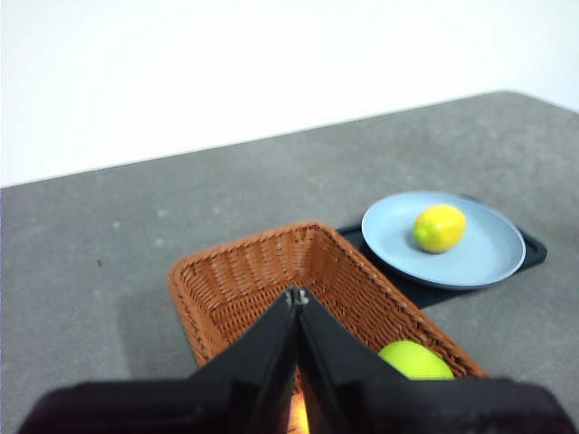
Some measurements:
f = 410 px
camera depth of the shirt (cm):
no shirt in this image
the plate depth estimate (cm):
52.3
pixel (74, 139) z-depth (cm):
68.1
estimated 3D distance, pixel (23, 167) to pixel (30, 201) (cm):
6.9
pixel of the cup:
no cup in this image
